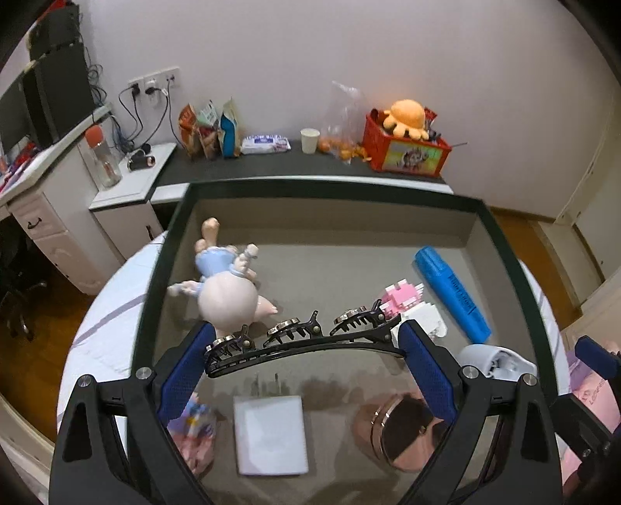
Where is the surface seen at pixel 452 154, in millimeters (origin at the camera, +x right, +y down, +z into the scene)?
(805, -553, 1037)

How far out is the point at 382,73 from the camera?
0.723 metres

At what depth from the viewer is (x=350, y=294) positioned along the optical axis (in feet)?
0.611

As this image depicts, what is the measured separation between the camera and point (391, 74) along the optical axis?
0.722 m

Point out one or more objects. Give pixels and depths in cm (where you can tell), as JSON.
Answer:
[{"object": "blue highlighter", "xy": [452, 293], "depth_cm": 17.4}, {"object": "pig figurine", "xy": [227, 297], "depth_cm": 13.8}, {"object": "long black hair clip", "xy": [303, 340]}, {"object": "pink round tin", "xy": [404, 435], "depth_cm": 8.1}, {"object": "large shallow box", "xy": [155, 280], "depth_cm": 12.4}, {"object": "white flat box", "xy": [271, 435], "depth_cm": 10.4}]

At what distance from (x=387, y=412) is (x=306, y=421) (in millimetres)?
63

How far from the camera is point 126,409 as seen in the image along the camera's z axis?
0.045 metres

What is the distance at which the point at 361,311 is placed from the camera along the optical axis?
10.8 centimetres

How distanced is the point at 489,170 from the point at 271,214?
1.598 m

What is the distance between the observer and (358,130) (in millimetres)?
933

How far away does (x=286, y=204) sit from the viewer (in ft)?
0.640

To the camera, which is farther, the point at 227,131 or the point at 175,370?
the point at 227,131

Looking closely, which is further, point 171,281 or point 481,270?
point 481,270

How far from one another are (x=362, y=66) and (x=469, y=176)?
949mm

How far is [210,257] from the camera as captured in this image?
6.30 inches

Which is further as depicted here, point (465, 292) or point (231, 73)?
point (231, 73)

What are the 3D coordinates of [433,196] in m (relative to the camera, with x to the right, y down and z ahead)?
(0.119, -0.055, 0.194)

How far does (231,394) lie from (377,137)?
36.61 inches
